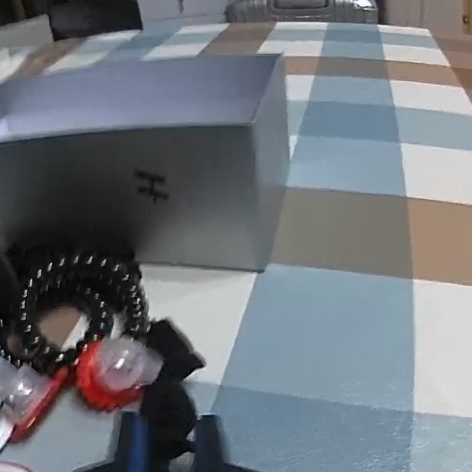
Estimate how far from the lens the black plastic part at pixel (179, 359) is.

0.154 m

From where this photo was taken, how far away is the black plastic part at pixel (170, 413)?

0.131 m

